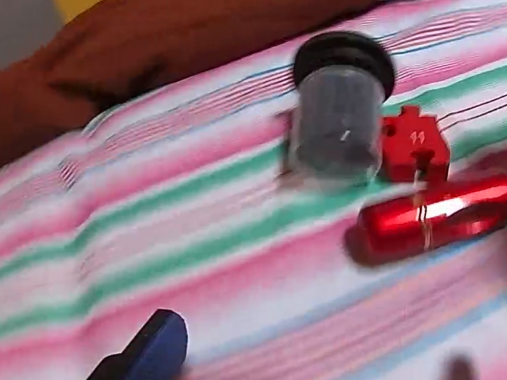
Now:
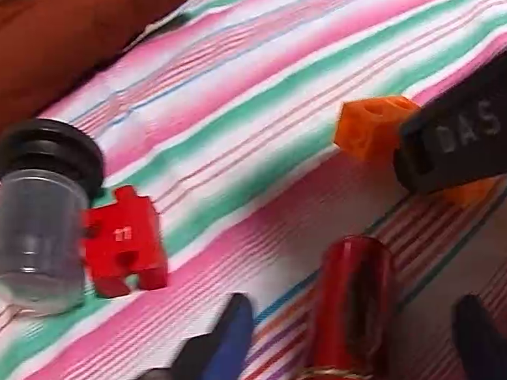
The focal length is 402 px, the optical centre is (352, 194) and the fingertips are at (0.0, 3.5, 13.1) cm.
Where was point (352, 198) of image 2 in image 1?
out of view
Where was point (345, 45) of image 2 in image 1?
out of view
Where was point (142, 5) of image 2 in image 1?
out of view
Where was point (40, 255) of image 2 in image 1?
[355, 134]
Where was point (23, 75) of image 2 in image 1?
[286, 4]
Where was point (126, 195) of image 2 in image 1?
[413, 111]
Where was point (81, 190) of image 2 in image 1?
[383, 96]
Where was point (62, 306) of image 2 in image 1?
[345, 184]
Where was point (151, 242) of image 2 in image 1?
[445, 146]
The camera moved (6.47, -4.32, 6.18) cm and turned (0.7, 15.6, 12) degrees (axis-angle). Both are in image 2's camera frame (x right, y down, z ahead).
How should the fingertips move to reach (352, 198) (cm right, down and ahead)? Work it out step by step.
Same point in image 1: out of view, so can't triangulate
Depth ≈ 17.3 cm
Right of the camera = (x - centre x) × depth / focal length = (352 - 352) × 17.3 / 402 = 0.0 cm
Down from the camera = (y - centre y) × depth / focal length = (198 - 194) × 17.3 / 402 = 0.2 cm
From the fingertips = (right, down, depth) - fingertips = (0.0, 0.2, 17.3) - (0.0, 3.5, 13.1) = (0.0, -3.3, 4.2) cm
If I closed now, would that point be between the fingertips? no
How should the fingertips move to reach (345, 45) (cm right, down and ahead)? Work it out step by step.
Same point in image 1: out of view, so can't triangulate
Depth ≈ 25.1 cm
Right of the camera ≈ -0.5 cm
Down from the camera ≈ -9.8 cm
From the fingertips = (right, down, depth) - fingertips = (-0.5, -9.8, 25.1) - (0.0, 3.5, 13.1) = (-0.5, -13.3, 12.0) cm
If I closed now, would that point be between the fingertips? no
